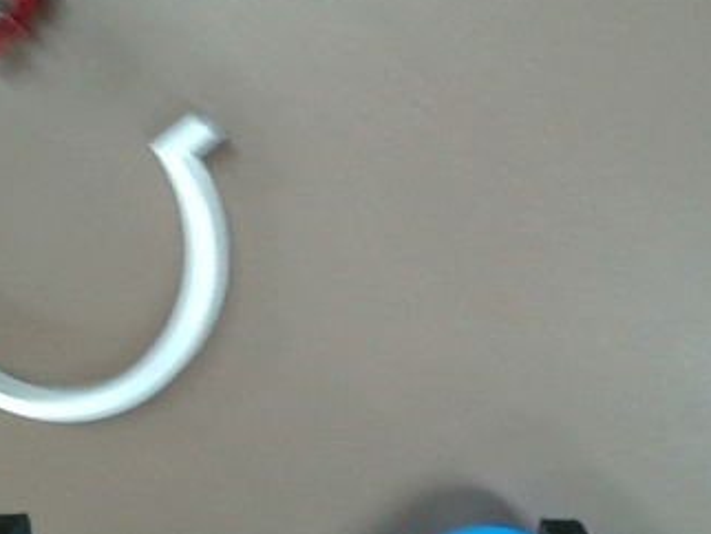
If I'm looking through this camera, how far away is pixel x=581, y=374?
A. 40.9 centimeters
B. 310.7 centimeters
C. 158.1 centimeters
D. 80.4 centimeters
A
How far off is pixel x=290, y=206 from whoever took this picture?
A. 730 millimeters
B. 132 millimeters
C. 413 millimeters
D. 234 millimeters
C
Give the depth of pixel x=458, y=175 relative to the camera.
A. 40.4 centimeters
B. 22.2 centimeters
A
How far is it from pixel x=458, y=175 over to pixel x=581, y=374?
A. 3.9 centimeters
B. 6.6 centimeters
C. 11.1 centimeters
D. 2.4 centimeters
C
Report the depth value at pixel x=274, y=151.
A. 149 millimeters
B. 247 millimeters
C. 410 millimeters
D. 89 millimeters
C
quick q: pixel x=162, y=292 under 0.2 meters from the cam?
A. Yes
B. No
B
